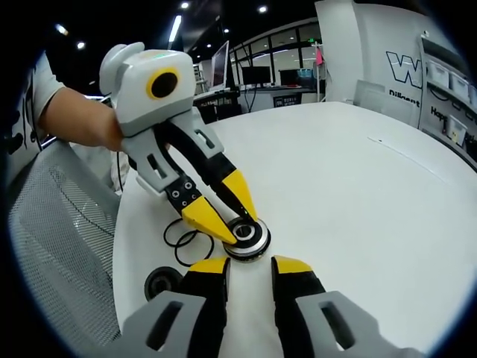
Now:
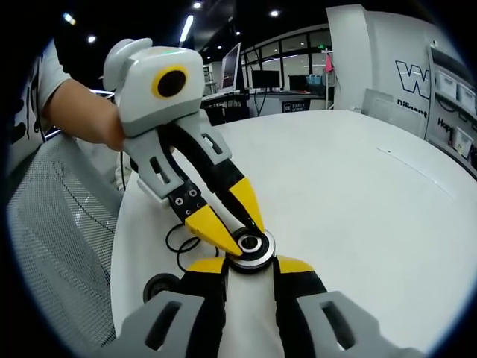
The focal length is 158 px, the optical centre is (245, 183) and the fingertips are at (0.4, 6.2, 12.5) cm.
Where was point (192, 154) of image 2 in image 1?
[187, 150]
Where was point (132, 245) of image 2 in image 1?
[132, 242]
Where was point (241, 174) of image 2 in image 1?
[233, 166]
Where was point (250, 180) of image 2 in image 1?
[241, 171]
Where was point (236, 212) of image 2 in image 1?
[230, 203]
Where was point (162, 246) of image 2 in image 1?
[161, 242]
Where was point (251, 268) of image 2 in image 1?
[246, 255]
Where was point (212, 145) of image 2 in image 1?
[205, 140]
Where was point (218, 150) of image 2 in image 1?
[210, 144]
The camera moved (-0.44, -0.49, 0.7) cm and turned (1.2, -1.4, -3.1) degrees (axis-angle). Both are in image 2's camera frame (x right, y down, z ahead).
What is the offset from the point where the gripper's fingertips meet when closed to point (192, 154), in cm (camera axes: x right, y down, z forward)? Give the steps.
In image 1: (187, 150)
Lens distortion: small
With the camera's turn undone = (187, 150) rotated by (-1.2, 1.4, 3.1) degrees = (193, 151)
Shift in y = 151 − 154 = -3 px, too small to triangulate
Depth ≈ 13.7 cm
Right of the camera ≈ -4.8 cm
Down from the camera ≈ -2.6 cm
Offset = (right, down, depth) − fingertips = (-4.8, -2.6, 13.7) − (0.4, 6.2, 12.5) = (-5.2, -8.8, 1.2) cm
Would closing now pinch that exact spot? no
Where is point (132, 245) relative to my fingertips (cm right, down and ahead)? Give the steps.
In image 1: (132, 242)
Lens distortion: too large to triangulate
Depth ≈ 14.4 cm
Right of the camera ≈ -13.7 cm
Down from the camera ≈ 7.5 cm
Offset = (right, down, depth) − fingertips = (-13.7, 7.5, 14.4) − (0.4, 6.2, 12.5) = (-14.1, 1.3, 1.9) cm
Would closing now pinch that exact spot? no
